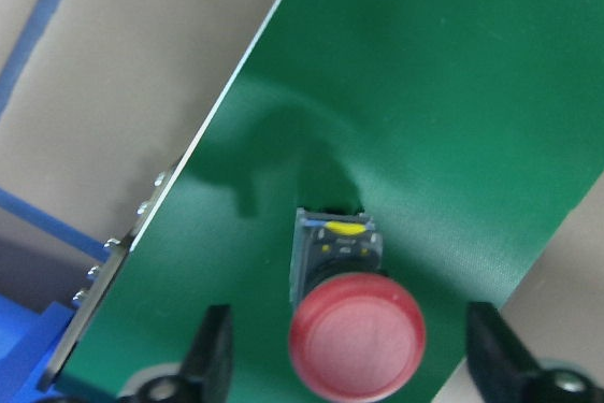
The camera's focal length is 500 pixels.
Please say distance from gripper finger tip until the red button.
Answer: It's 1.6 centimeters.
